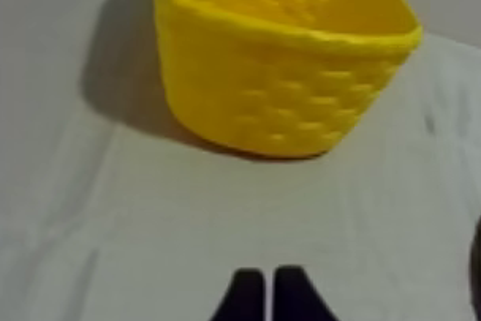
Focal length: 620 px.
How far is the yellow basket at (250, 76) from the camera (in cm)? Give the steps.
Real size ~ 16.7 cm
Edges: (155, 9), (397, 65)
Apparent size = sqrt((397 - 155)**2 + (65 - 9)**2) = 248 px
Depth = focal length * real size / apparent size = 620 * 16.7 / 248 = 41.8 cm
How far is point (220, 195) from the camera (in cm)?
41.3
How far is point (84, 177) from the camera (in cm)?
39.5
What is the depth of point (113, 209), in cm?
38.0
